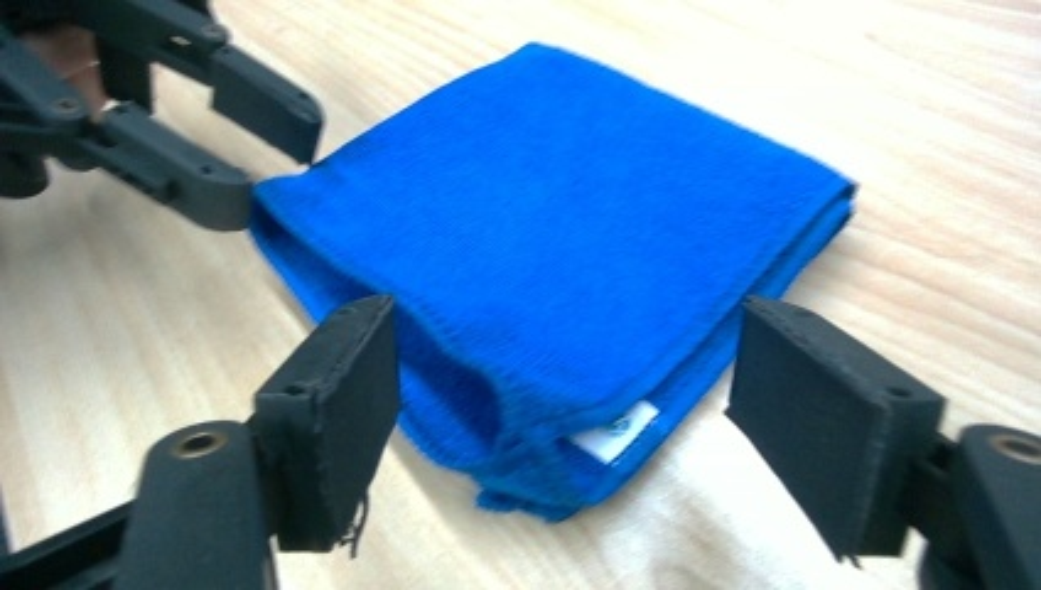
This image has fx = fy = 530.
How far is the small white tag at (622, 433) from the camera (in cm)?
14.5
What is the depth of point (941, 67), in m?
0.212
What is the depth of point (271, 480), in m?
0.068
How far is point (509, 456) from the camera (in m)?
0.136
